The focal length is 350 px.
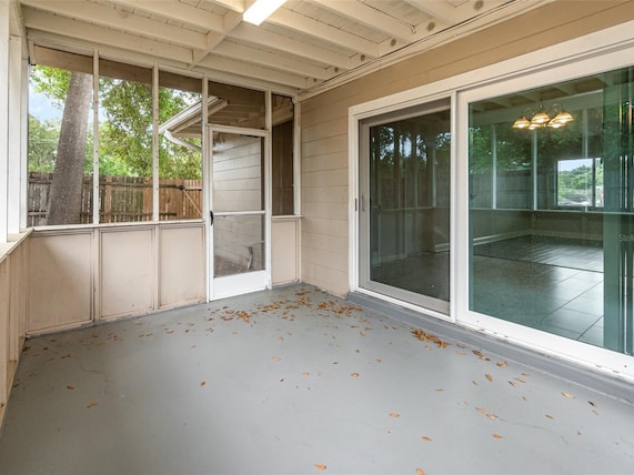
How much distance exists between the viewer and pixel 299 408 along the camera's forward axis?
222cm

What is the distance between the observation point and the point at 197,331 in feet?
11.4

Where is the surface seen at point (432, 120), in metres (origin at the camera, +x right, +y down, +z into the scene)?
(1.20, -1.22, 3.68)

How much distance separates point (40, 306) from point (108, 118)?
6.79ft

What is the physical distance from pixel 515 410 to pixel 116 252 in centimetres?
390

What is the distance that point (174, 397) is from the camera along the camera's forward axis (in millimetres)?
2302

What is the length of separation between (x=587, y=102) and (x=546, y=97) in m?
0.29

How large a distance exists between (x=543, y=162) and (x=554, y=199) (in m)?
0.31

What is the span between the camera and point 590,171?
2632 millimetres

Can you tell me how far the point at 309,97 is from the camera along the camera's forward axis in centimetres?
508

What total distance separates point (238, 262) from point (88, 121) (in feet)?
7.77

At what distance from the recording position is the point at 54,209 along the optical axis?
3388 mm

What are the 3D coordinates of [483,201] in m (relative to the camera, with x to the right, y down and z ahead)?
(1.51, -0.33, 3.24)

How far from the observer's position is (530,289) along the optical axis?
3.02 meters

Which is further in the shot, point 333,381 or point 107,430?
point 333,381

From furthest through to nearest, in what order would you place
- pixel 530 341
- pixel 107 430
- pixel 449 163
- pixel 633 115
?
pixel 449 163, pixel 530 341, pixel 633 115, pixel 107 430

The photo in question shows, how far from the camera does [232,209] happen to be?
464 cm

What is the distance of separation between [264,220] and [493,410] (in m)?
3.53

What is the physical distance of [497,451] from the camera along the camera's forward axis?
6.20 ft

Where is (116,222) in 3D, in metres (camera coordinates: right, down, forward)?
(-2.23, -0.17, 3.76)

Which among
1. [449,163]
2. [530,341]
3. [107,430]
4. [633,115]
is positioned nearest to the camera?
[107,430]

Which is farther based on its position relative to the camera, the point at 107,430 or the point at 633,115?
the point at 633,115

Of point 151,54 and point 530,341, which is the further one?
point 151,54
